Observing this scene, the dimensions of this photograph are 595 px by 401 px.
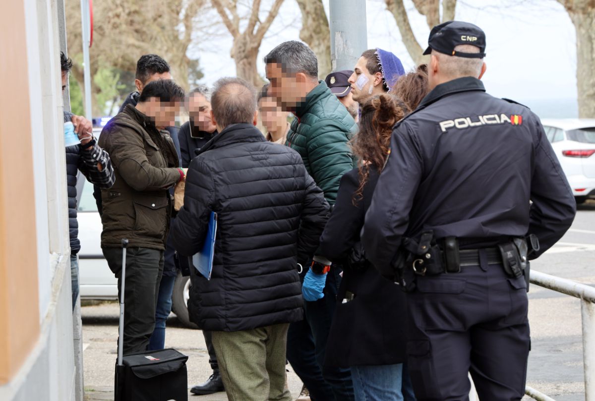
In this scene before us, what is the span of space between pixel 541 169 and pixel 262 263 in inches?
51.2

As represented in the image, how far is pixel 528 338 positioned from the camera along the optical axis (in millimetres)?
2889

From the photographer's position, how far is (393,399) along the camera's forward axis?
3434 mm

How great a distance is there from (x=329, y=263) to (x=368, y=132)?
0.78 m

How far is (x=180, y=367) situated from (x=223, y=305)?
885mm

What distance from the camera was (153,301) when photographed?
4.56 meters

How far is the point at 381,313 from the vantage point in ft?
11.0

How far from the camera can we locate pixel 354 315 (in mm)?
3379

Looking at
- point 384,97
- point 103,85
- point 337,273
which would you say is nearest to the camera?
point 384,97

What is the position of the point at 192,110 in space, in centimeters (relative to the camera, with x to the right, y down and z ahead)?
(-75, -63, 548)

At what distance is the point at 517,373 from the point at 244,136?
5.22 feet

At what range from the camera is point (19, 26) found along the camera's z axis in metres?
1.95

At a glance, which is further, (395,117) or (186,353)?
(186,353)

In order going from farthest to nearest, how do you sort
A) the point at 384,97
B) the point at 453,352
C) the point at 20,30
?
the point at 384,97 → the point at 453,352 → the point at 20,30

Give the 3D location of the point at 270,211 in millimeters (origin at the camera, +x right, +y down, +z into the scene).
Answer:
(-124, 50, 3559)

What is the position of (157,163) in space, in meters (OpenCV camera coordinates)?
(-0.85, -0.22, 4.69)

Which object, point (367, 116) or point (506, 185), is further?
point (367, 116)

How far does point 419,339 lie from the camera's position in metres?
2.81

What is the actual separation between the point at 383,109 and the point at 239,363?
134cm

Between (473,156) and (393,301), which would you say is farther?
(393,301)

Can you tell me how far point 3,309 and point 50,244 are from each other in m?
1.63

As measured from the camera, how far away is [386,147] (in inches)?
129

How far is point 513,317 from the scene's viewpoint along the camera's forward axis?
9.26 ft
